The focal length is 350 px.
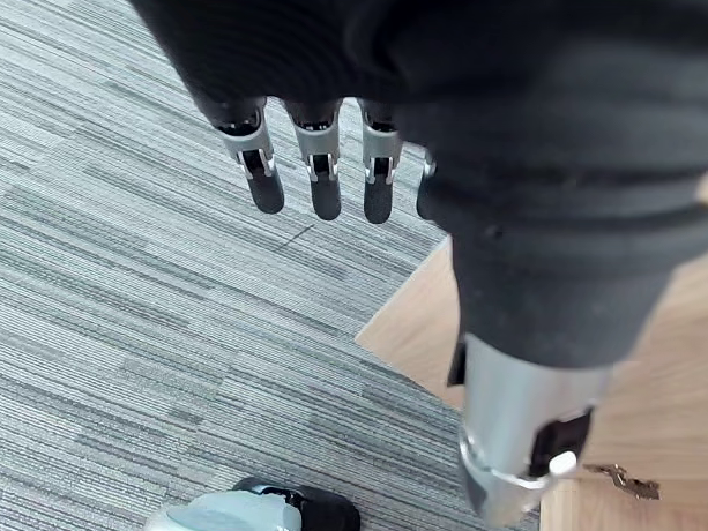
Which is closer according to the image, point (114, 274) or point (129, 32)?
point (114, 274)

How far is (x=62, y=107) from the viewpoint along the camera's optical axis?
29.33 inches

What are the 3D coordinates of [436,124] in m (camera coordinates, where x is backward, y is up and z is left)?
(-0.049, 0.019, -0.011)

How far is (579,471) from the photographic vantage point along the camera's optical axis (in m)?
0.54

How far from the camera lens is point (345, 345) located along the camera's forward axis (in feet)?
2.15

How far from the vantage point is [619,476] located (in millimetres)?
482

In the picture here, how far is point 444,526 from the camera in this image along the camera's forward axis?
1.806 ft

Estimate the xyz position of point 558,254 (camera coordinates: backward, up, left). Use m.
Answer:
(-0.042, 0.001, -0.025)

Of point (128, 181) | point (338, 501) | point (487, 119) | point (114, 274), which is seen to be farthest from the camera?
point (128, 181)

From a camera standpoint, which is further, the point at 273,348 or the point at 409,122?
the point at 273,348

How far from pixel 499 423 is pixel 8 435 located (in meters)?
0.67

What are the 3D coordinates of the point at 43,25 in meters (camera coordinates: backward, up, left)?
(-0.835, 0.544, 0.706)

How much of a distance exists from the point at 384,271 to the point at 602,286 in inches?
28.33

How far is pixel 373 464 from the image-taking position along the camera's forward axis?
0.57m

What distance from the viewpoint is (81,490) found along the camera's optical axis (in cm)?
46.2

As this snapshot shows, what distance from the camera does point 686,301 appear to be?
255 millimetres

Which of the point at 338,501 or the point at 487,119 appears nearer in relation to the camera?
the point at 487,119

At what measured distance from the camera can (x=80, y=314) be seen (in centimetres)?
56.6

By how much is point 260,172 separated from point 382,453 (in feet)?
1.84

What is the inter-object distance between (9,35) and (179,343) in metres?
0.81

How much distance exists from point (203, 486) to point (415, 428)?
34.4 cm

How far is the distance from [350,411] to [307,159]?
0.53 m

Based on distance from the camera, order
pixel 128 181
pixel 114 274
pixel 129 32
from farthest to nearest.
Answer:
pixel 129 32
pixel 128 181
pixel 114 274
